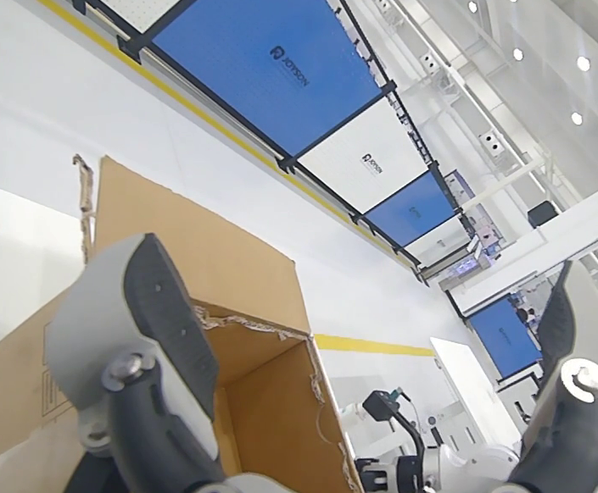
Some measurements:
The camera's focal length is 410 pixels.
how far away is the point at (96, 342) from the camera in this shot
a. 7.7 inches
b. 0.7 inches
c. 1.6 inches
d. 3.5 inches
d
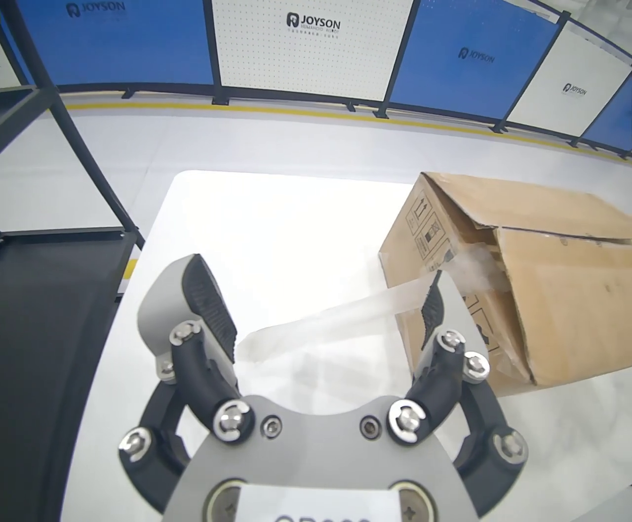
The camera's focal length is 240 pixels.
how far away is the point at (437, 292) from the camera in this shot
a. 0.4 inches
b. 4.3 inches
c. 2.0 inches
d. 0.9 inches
b
